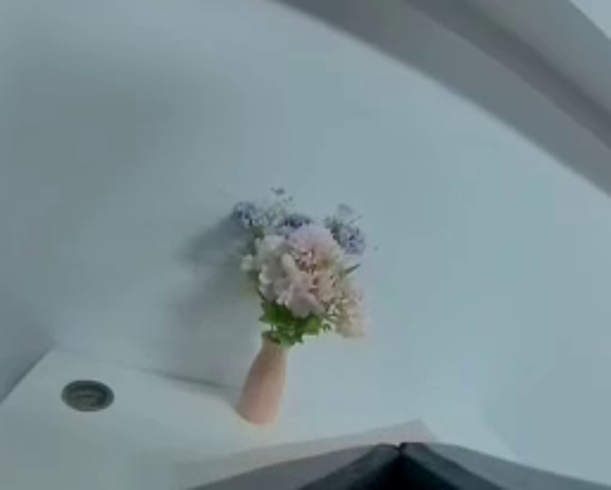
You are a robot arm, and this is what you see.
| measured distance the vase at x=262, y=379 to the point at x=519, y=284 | 51.5 cm. |
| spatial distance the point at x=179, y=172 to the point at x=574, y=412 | 107.1 cm. |
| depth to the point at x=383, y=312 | 59.4 cm. |
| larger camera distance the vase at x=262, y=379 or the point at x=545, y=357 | The point at x=545, y=357. |
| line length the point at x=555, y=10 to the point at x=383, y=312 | 56.6 cm. |
